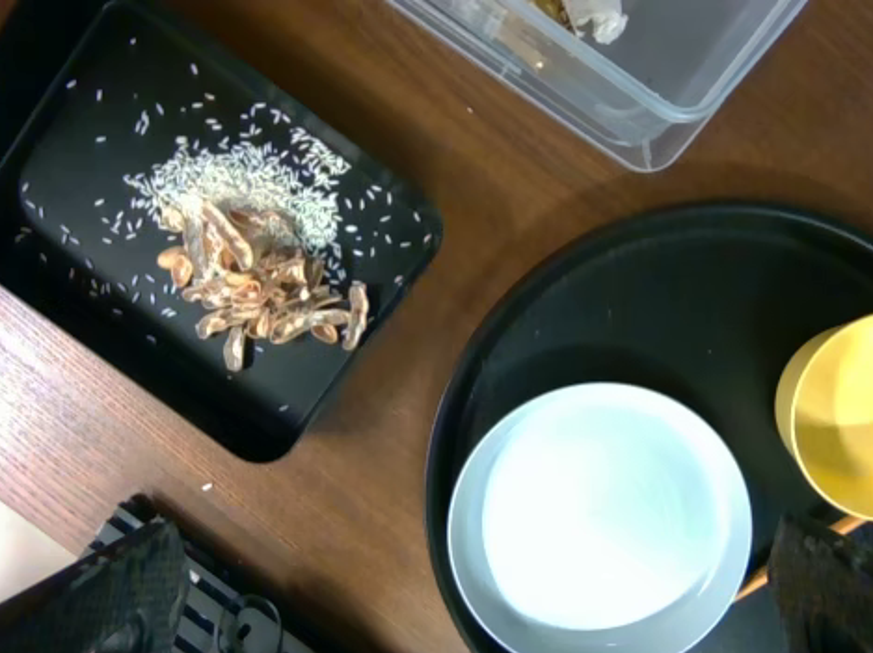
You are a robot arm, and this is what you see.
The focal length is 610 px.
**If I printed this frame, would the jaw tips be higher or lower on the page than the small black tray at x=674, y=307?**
lower

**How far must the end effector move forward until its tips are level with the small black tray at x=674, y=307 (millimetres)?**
280 mm

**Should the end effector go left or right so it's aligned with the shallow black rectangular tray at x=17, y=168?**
left

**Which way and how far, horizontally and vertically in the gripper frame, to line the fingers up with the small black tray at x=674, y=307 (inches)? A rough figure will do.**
right by 5 in, down by 3 in

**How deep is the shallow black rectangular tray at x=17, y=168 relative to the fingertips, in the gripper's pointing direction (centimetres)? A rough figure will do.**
32 cm

